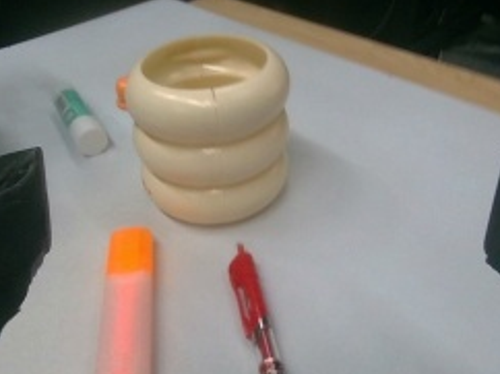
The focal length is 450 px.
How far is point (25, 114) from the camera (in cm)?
43.4
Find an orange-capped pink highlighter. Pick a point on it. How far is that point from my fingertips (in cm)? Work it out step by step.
Where the fingertips would meet: pixel (255, 166), depth ~ 11.2 cm
Orange-capped pink highlighter: pixel (129, 296), depth ~ 23.8 cm
Ahead = object depth - fingertip depth = 23.8 - 11.2 = 12.6 cm
Right of the fingertips ~ -5.7 cm
Down from the fingertips ~ 7.7 cm
Total distance = sqrt(ahead**2 + right**2 + down**2) = sqrt(12.6**2 + (-5.7)**2 + 7.7**2) = 15.8 cm
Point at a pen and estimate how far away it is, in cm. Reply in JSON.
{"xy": [244, 271], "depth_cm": 25.1}
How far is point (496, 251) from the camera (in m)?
0.085
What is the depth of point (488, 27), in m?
1.963
